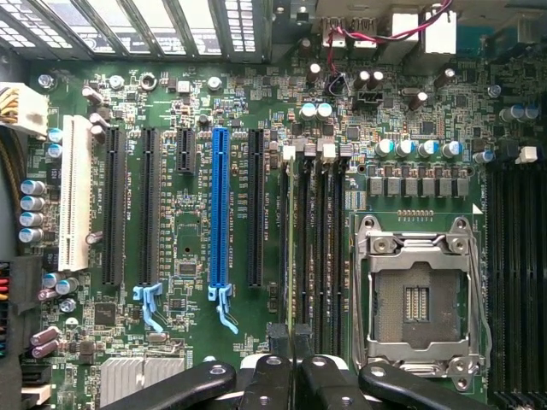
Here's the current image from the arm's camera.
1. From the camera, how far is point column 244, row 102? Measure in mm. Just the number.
202
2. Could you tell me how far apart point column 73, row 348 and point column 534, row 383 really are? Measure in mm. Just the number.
270
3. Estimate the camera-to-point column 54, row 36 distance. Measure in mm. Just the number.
176
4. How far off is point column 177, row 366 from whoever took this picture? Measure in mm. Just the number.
191
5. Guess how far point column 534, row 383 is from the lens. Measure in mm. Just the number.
196
